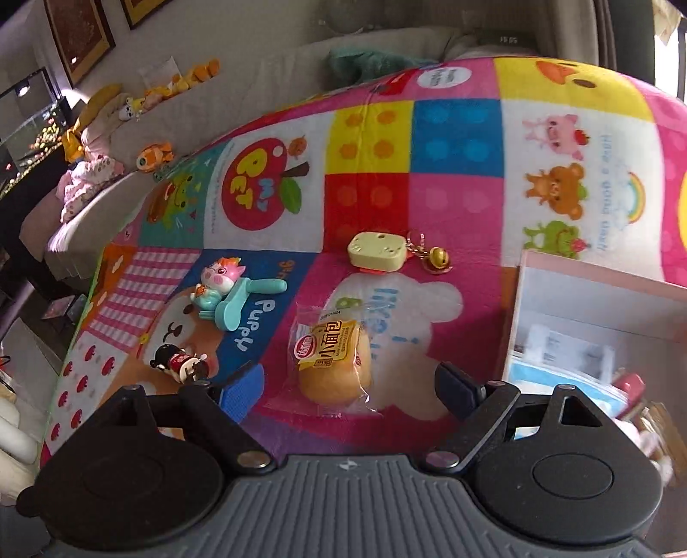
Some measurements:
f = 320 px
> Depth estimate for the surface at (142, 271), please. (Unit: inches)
about 18.5 inches
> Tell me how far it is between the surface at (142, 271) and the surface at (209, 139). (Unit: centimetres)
about 88.4 centimetres
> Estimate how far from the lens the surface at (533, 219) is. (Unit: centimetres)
about 27.9 centimetres
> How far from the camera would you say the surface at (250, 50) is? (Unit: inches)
about 38.7 inches
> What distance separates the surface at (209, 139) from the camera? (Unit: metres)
about 1.106 metres
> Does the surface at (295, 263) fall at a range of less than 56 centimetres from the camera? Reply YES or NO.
YES
